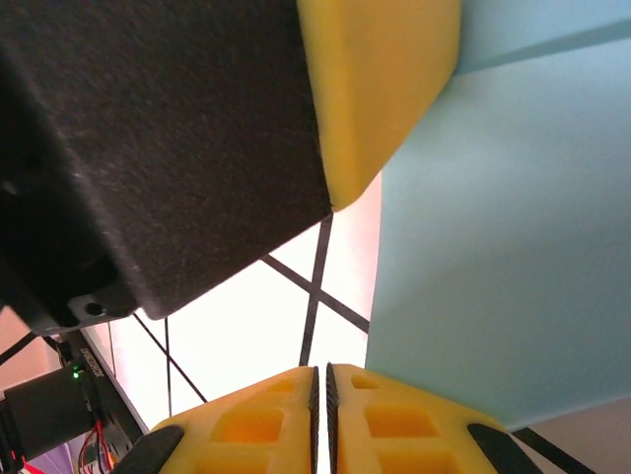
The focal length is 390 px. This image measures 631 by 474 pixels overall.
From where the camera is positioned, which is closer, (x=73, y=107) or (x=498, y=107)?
(x=73, y=107)

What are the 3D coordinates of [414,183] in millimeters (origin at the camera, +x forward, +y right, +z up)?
(84, 21, 13)

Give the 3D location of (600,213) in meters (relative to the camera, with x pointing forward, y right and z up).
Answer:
(0.062, 0.046, 0.004)

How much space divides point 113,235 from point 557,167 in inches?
2.68

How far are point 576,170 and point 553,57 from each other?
0.72 inches

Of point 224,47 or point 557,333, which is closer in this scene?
point 224,47

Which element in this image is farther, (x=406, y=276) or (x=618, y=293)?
(x=406, y=276)

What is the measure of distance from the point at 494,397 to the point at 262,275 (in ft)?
0.259

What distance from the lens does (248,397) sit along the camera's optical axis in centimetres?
7.3

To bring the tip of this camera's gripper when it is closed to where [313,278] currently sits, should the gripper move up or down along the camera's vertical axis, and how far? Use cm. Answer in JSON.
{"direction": "up", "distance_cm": 2.3}

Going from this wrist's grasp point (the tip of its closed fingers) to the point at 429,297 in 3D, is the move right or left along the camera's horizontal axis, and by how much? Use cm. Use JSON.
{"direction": "right", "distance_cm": 2.3}

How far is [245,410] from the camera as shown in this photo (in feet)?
0.230

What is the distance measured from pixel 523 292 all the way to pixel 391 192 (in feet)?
0.112

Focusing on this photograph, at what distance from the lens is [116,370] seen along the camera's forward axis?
0.317 meters

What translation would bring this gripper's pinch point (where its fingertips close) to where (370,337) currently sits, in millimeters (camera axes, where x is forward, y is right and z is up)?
(10, 12, 9)

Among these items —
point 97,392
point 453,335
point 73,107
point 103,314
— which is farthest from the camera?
point 97,392

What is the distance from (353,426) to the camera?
0.063m

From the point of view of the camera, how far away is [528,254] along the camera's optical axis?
7.1 cm

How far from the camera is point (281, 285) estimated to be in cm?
12.7

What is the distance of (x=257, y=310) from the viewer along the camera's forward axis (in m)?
0.141

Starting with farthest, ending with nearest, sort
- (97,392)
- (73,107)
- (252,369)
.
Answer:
(97,392) > (252,369) > (73,107)

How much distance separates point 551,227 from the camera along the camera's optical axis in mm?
67

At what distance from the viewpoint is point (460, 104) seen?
7.3 centimetres

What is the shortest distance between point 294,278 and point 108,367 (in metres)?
0.293

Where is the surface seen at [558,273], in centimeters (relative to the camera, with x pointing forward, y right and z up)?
(6.8, 4.3, -0.6)

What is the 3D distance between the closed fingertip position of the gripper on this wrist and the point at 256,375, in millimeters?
66
